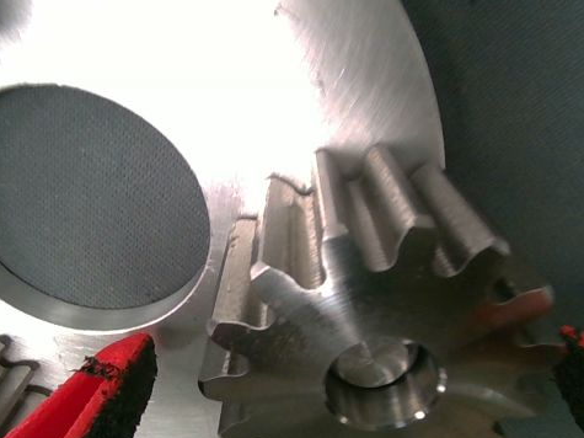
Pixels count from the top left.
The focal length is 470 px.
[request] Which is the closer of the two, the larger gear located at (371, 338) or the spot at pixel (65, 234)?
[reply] The larger gear located at (371, 338)
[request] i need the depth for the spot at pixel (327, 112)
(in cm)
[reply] ~7.9 cm
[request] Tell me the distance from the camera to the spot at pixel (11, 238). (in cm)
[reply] ~9.8 cm
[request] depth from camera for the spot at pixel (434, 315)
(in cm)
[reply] ~6.4 cm
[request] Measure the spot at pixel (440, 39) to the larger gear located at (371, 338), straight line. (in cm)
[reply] ~5.2 cm
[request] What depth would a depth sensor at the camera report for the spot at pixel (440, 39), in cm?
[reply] ~8.0 cm
